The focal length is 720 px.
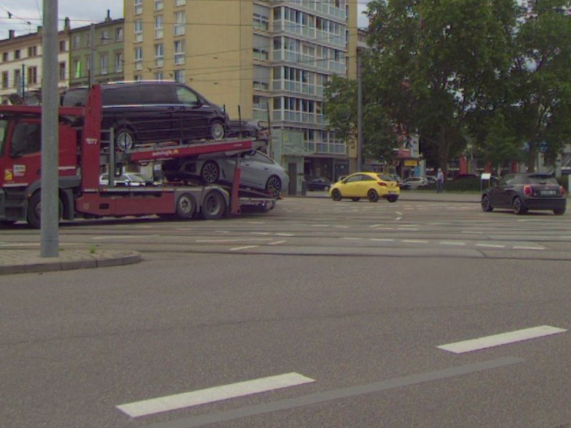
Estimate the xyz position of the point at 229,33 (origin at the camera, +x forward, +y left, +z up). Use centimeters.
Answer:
(6377, 510, 1562)

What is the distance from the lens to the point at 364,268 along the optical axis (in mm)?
9527

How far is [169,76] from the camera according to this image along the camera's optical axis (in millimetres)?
68511

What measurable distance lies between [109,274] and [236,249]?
9.41 feet

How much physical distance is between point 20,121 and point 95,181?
2649mm

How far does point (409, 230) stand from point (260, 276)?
676cm

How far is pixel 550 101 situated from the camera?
60406 mm

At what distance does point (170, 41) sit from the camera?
68.4 metres

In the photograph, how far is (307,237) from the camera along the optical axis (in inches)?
522

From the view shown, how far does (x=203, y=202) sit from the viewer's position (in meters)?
21.4

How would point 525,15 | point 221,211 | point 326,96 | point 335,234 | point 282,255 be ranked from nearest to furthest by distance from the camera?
point 282,255 < point 335,234 < point 221,211 < point 525,15 < point 326,96

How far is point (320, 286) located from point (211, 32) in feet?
196

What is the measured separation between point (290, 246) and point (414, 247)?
1.98 m

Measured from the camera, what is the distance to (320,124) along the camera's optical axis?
239ft

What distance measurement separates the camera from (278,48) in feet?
218

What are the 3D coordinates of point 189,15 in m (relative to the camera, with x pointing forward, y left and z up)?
(66.59, 9.06, 17.97)

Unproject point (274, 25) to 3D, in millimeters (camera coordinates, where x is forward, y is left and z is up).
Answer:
(66480, 1132, 16906)

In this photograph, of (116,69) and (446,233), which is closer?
(446,233)

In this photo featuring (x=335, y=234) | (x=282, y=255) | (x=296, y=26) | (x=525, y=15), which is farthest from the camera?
(x=296, y=26)

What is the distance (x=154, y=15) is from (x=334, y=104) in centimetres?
2172

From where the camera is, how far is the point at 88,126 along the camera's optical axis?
18218mm

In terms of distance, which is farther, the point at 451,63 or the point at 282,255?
the point at 451,63

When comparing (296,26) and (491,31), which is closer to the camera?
(491,31)
